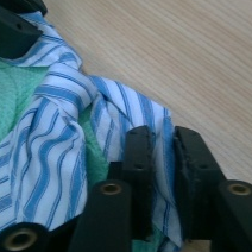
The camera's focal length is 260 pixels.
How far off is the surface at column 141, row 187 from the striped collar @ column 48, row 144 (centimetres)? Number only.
4.0

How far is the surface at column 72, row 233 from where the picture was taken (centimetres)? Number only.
6.2

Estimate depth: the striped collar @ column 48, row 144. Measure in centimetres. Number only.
9.2

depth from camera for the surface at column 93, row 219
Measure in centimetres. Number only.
5.6

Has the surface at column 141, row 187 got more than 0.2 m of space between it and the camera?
No.

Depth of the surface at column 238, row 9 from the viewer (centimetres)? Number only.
13.8

